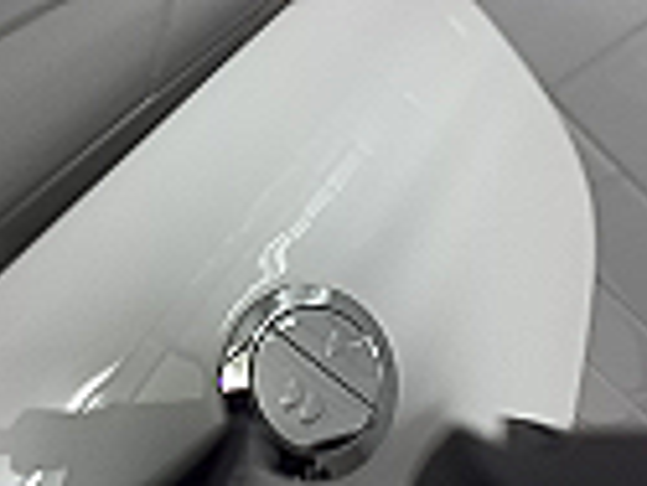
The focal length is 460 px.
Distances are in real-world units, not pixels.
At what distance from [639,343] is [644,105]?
22.8cm

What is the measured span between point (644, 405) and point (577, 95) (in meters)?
0.34

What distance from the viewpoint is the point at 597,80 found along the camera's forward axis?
0.30m

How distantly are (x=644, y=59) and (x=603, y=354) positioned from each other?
282 mm

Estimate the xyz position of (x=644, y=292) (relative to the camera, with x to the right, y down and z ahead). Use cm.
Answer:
(25.6, 4.0, 38.0)

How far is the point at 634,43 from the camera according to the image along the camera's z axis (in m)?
0.28

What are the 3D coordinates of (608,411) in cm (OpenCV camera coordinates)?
(30.4, 18.1, 50.4)

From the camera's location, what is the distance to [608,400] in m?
0.49

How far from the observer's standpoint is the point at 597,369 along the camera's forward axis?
46.7 cm

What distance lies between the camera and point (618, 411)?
1.624ft

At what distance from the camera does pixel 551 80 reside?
315 millimetres

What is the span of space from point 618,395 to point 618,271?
178 mm

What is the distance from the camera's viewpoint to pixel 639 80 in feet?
0.95

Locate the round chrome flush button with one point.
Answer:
(313, 364)

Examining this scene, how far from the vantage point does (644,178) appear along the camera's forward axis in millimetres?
325
